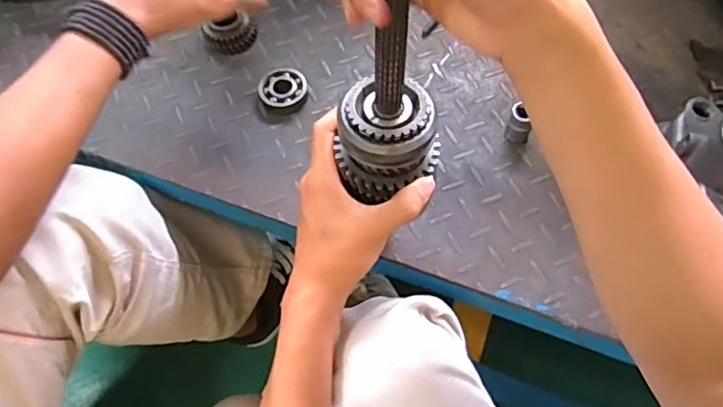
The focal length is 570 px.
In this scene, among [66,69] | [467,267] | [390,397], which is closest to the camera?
[390,397]

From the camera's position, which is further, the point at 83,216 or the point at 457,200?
the point at 457,200

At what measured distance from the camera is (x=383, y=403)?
0.400m

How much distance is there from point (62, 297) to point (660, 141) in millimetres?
456

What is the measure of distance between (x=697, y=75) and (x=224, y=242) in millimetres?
593

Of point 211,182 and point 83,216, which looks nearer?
point 83,216

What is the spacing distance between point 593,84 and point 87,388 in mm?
1205

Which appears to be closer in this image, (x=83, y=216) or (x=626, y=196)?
(x=626, y=196)

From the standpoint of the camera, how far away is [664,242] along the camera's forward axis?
0.296 metres

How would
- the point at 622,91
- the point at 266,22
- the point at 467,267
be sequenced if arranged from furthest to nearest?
1. the point at 266,22
2. the point at 467,267
3. the point at 622,91

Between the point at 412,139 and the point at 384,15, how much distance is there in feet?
0.356

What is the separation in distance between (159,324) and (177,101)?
236 mm

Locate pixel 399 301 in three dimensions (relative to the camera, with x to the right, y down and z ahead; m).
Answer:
(0.030, 0.077, 0.447)

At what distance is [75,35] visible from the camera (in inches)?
18.45

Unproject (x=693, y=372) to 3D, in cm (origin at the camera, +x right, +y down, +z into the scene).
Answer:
(18.7, 9.5, 31.6)

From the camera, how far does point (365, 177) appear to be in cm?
41.2

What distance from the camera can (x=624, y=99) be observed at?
290 millimetres

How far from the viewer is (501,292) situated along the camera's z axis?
0.510m

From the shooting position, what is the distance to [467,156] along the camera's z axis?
569 mm

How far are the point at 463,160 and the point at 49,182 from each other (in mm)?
361

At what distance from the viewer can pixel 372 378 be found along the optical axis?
0.405 metres

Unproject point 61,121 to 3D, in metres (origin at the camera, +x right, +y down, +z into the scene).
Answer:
(-0.229, -0.063, 0.442)

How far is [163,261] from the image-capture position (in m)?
0.573
